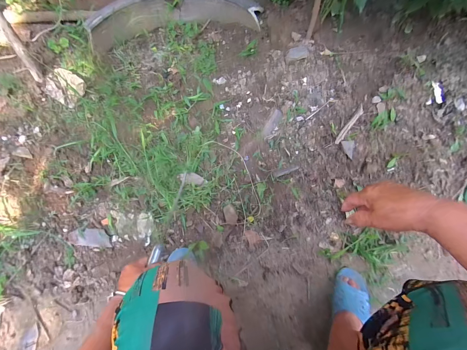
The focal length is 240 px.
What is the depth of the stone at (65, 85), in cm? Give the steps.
Endpoints: (47, 74), (82, 96)
True span ≈ 12.9 cm
Span in the image = √((82 − 47)² + (96 − 74)²) = 41 px
Distance = focal length × true span / span in the image = 240 × 12.9 / 41 = 75.5 cm
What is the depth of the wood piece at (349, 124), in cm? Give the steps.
Endpoints: (362, 106), (335, 144)
True span ≈ 13.1 cm
Span in the image = √((362 − 335)² + (144 − 106)²) = 47 px
Distance = focal length × true span / span in the image = 240 × 13.1 / 47 = 66.9 cm
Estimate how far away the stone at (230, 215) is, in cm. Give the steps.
Endpoints: (227, 204), (233, 225)
True span ≈ 5.9 cm
Span in the image = √((233 − 227)² + (225 − 204)²) = 22 px
Distance = focal length × true span / span in the image = 240 × 5.9 / 22 = 64.4 cm
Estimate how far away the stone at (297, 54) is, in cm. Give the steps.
Endpoints: (285, 56), (309, 50)
True span ≈ 7.2 cm
Span in the image = √((309 − 285)² + (56 − 50)²) = 25 px
Distance = focal length × true span / span in the image = 240 × 7.2 / 25 = 69.1 cm
